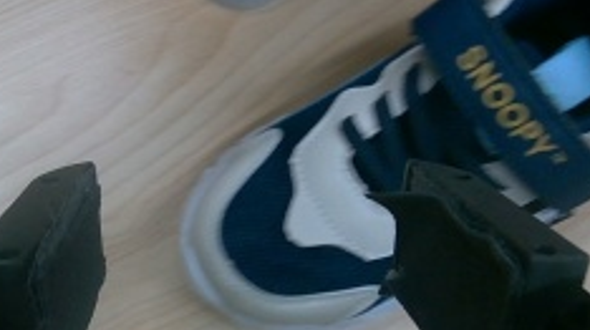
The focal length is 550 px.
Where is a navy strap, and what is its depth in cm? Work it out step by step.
Position in the image: (497, 96)
Edge pixels: (435, 6), (582, 201)
Apparent span = √((582 - 435)² + (201 - 6)²) = 244 px
True span ≈ 7.8 cm
Depth = focal length · true span / apparent span = 550 · 7.8 / 244 = 17.6 cm
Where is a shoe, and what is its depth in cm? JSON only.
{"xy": [566, 59], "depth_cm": 20.3}
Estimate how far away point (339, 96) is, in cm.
20.2
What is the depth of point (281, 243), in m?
0.193
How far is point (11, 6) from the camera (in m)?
0.248
